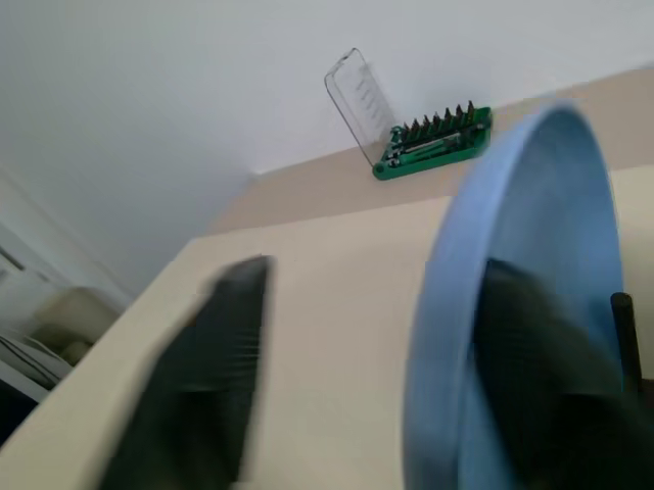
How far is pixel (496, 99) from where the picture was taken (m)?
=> 0.529 m or so.
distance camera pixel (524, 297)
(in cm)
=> The camera is 7.2 cm from pixel (524, 297).
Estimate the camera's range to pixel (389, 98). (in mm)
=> Around 591 mm.
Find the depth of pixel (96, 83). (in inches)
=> Around 32.6 in.
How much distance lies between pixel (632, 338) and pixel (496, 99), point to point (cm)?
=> They're about 43.9 cm apart.
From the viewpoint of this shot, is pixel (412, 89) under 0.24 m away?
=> No.
